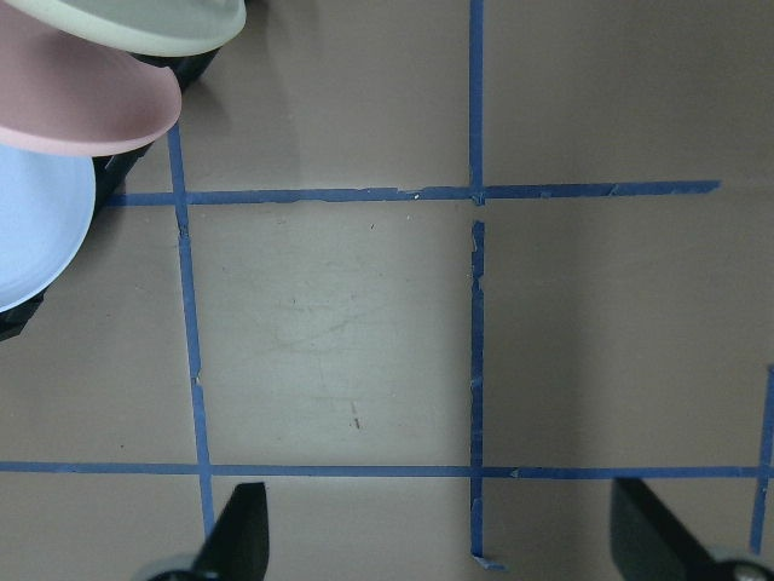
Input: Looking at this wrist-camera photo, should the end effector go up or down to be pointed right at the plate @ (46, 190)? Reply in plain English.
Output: Up, in the camera frame.
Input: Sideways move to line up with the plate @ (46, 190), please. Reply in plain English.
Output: 28.2 cm left, roughly.
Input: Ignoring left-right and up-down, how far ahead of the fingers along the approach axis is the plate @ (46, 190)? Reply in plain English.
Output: Around 28.6 cm to go.
